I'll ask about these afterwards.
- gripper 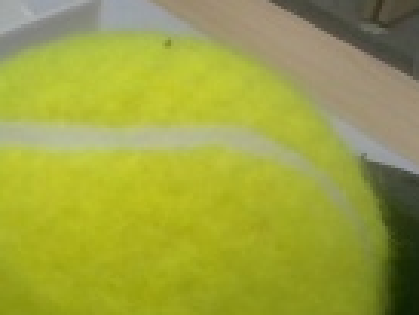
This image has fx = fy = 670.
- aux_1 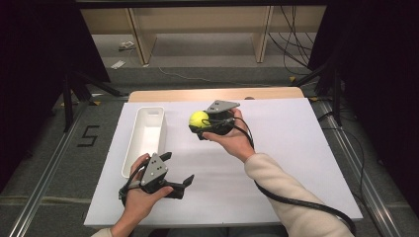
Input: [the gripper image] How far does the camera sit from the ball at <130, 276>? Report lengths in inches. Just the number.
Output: 2.7
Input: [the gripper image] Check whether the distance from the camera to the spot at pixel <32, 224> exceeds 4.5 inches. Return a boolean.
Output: false
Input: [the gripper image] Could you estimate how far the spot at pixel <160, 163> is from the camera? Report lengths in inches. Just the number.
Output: 2.8
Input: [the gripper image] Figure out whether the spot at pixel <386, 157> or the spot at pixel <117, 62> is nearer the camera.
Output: spot at pixel <117, 62>
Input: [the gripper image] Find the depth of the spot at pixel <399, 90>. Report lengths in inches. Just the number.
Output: 17.6
